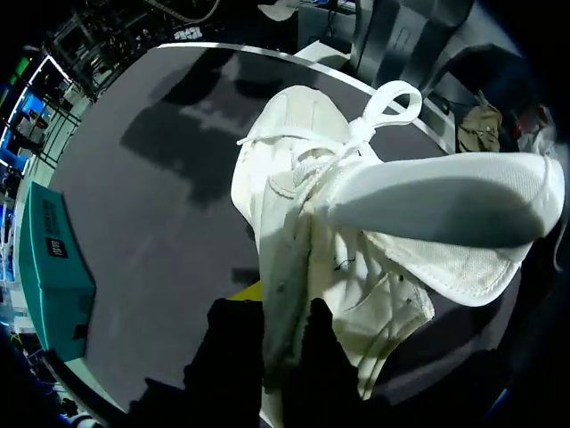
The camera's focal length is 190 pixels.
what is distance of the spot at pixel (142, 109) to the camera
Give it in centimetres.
~30.2cm.

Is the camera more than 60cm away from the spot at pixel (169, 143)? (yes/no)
No.

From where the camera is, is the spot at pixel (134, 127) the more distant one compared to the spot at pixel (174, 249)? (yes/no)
Yes.

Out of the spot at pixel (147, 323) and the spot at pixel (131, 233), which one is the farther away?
The spot at pixel (131, 233).

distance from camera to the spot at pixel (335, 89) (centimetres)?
~28.7cm.

